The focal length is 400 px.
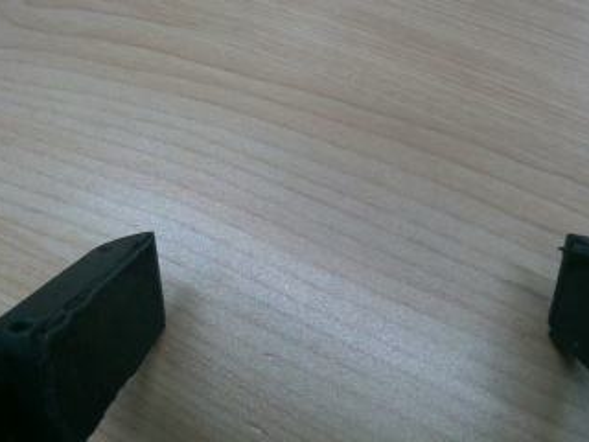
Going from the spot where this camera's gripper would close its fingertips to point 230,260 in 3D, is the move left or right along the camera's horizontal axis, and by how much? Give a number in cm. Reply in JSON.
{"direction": "left", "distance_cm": 3.3}

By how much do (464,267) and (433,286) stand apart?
10 millimetres

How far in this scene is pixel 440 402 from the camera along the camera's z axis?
9.0 cm

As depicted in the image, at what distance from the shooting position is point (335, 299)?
4.01 inches

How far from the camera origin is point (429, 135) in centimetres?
12.1

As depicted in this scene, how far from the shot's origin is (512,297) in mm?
99

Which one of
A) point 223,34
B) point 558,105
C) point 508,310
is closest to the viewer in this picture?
point 508,310

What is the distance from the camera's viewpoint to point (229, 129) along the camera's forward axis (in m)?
0.126

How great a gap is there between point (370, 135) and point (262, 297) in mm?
59

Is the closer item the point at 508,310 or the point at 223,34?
the point at 508,310

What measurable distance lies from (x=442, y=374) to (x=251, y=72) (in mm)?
109

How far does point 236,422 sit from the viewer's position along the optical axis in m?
0.091

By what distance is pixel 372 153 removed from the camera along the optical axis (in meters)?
0.119

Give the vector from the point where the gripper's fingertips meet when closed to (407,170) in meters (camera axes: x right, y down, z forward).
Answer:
(0.018, -0.021, 0.005)

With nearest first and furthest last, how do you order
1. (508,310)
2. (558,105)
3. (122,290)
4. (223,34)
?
(122,290) < (508,310) < (558,105) < (223,34)

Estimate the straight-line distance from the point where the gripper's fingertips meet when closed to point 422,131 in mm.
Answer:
43

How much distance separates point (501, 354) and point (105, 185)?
0.383 feet

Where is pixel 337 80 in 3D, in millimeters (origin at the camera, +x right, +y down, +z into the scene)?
(15, -47, 133)

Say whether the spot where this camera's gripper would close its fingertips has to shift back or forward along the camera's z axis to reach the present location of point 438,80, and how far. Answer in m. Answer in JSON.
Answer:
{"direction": "forward", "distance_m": 0.019}

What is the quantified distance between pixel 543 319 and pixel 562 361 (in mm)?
10

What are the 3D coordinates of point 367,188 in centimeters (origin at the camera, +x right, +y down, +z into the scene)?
(2.1, -0.9, 11.5)

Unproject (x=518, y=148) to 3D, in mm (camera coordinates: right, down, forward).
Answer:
(68, -22, 117)

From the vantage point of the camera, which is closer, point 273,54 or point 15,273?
point 15,273

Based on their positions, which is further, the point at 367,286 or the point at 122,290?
the point at 367,286

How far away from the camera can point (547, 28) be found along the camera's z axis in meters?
0.138

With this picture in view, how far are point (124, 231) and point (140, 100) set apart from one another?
4.6cm

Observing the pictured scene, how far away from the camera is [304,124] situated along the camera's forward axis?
4.95 inches
